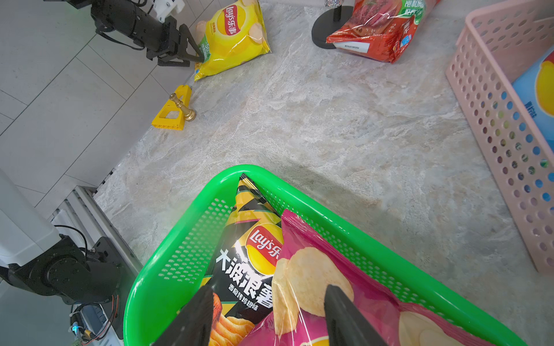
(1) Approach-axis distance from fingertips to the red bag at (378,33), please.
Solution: 34.6 centimetres or so.
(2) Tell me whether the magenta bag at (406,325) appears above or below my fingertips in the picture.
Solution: The magenta bag at (406,325) appears below the fingertips in the picture.
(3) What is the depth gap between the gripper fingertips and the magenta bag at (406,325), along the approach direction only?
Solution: Roughly 2.6 centimetres.
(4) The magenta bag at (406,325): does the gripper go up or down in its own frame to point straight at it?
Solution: To aim directly at the magenta bag at (406,325), the end effector must shift, in its own frame, down.
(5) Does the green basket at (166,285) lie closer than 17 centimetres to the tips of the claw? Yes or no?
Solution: no
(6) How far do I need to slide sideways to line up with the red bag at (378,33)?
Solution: 18.5 centimetres to the right to line up with the red bag at (378,33).
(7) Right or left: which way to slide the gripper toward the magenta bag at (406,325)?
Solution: It's right for the magenta bag at (406,325).
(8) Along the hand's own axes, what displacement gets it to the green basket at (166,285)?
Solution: Measured from the fingertips in the gripper frame, the green basket at (166,285) lies 15.1 centimetres to the left, 16.2 centimetres down and 12.7 centimetres forward.
